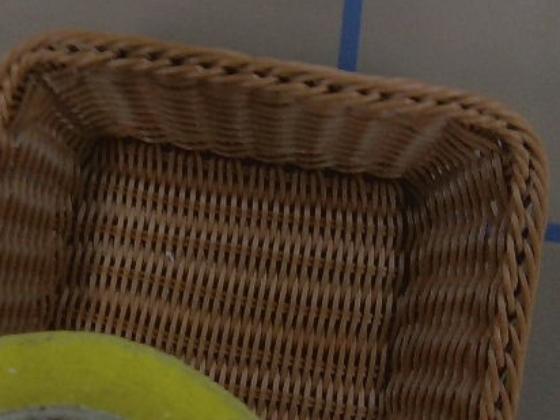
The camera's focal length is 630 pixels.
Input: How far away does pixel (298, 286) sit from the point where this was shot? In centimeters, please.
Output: Approximately 32cm
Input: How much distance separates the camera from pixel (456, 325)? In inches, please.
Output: Approximately 11in
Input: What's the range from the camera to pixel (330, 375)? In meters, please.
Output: Approximately 0.31m
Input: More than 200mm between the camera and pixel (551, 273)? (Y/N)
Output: Y
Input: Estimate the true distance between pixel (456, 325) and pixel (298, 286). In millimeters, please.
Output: Approximately 78mm
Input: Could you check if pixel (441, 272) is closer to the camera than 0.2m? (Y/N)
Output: N
